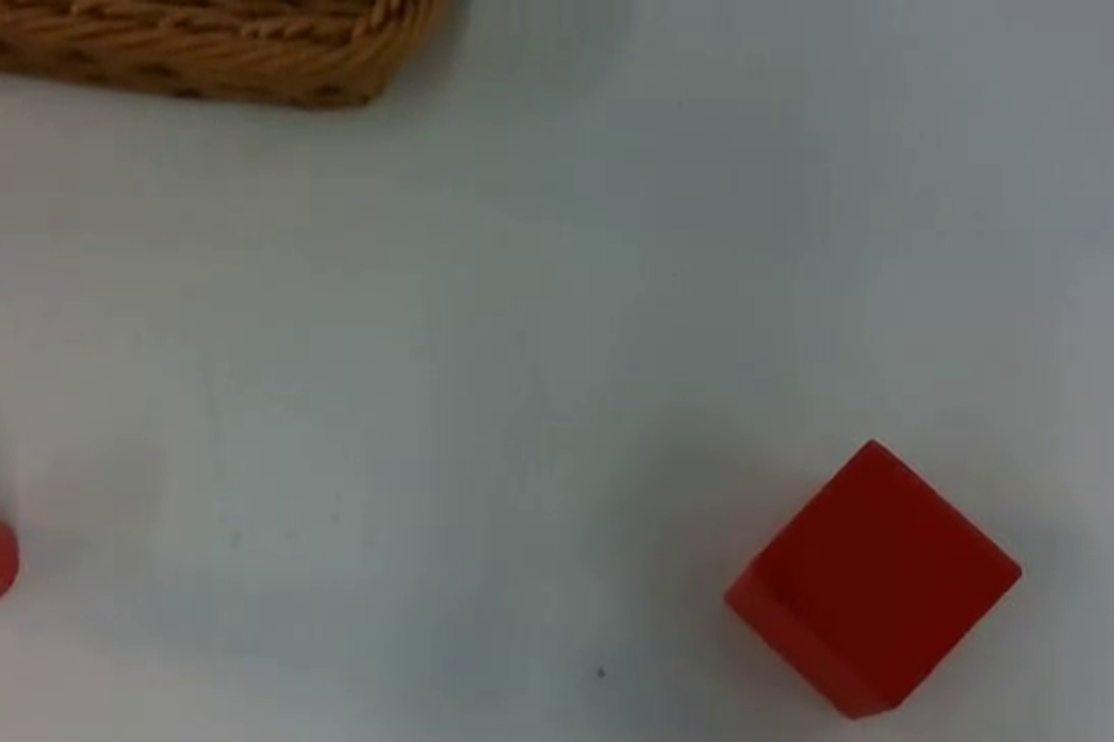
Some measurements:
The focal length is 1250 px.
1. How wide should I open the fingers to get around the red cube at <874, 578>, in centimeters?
6.1 cm
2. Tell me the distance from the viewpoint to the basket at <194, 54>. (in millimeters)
352 mm
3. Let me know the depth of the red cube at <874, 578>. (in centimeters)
31.0 cm
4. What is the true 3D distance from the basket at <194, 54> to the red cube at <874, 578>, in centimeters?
23.3 cm
